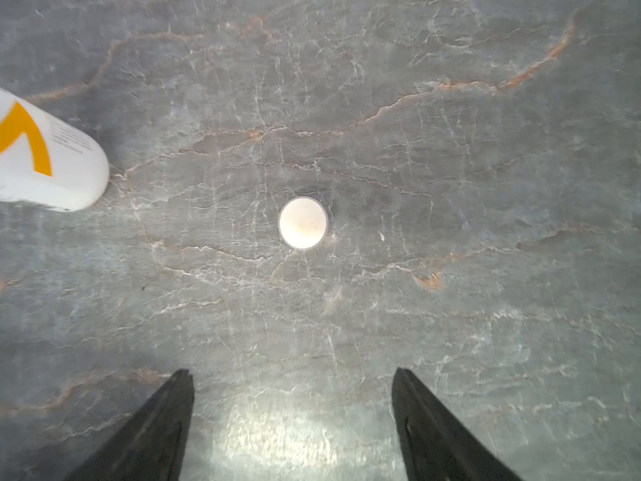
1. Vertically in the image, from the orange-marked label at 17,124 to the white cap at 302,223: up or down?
down
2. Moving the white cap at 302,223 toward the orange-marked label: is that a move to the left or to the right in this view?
left
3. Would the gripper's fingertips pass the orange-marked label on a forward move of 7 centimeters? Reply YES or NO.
NO
